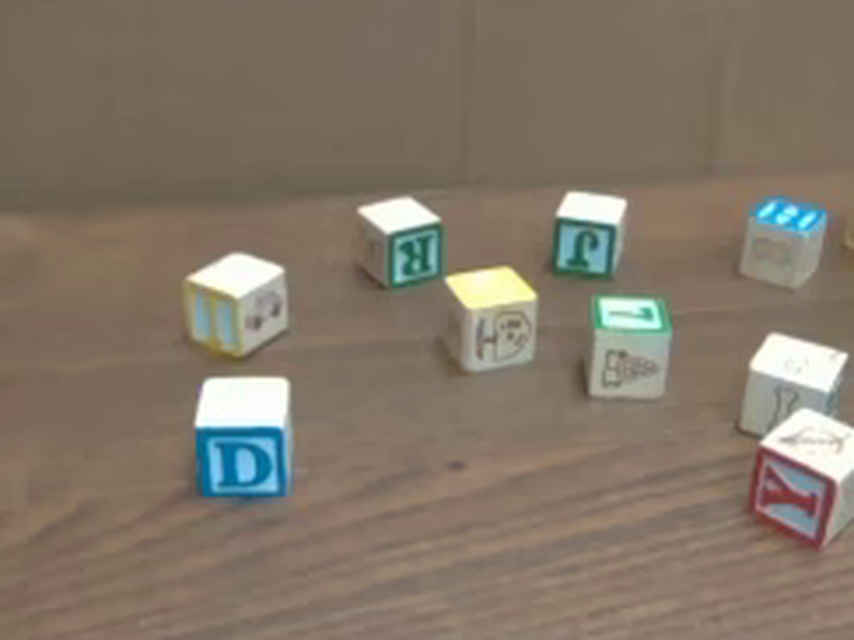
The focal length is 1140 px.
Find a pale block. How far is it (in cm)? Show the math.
Pixel: (813, 459)
Edge pixels: (787, 530), (836, 421)
Size in pixels = sqrt((836 - 787)**2 + (530 - 421)**2) = 120 px
Actual size ~ 4.0 cm
Depth = focal length * actual size / size in pixels = 1140 * 4.0 / 120 = 38.0 cm
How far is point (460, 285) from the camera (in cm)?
46.5
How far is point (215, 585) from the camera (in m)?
0.353
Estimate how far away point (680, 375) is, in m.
0.468
